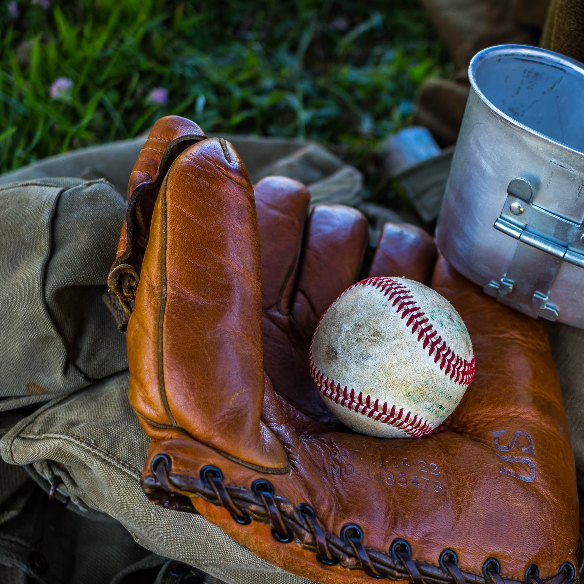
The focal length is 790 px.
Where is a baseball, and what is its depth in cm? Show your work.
Position in the image: (392, 358)
Endpoints: (332, 304), (451, 411)
Size in the image = √((451 − 332)² + (411 − 304)²) = 160 px
True size ≈ 7.2 cm
Depth = focal length × true size ÷ size in the image = 790 × 7.2 ÷ 160 = 35.5 cm
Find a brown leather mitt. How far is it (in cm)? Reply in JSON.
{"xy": [283, 428], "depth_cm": 32.5}
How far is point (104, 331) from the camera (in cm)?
39.9
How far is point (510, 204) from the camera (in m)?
0.386
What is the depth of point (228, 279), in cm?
31.8
